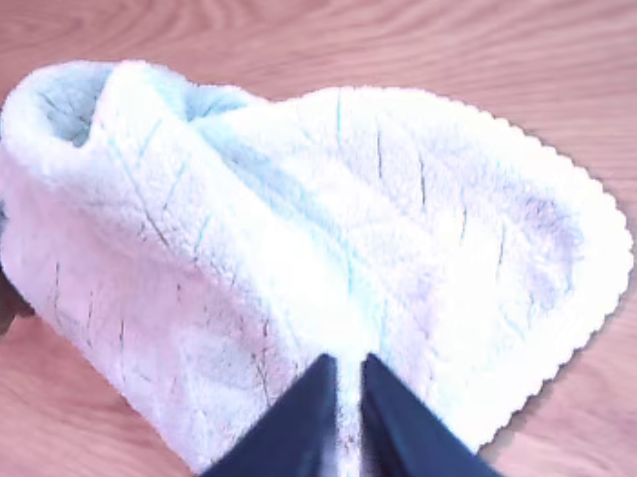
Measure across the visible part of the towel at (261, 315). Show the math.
True span ≈ 13.2 cm
Edges: (192, 469), (364, 87)
Apparent span = √((364 − 192)² + (469 − 87)²) = 419 px
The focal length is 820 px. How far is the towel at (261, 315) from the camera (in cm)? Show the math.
Depth = focal length × true span ÷ apparent span = 820 × 13.2 ÷ 419 = 25.8 cm
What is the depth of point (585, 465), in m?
0.20
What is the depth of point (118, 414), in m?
0.30
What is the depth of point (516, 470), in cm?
20.6
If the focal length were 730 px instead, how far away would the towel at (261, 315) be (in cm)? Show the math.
Depth = focal length × true span ÷ apparent span = 730 × 13.2 ÷ 419 = 23.0 cm
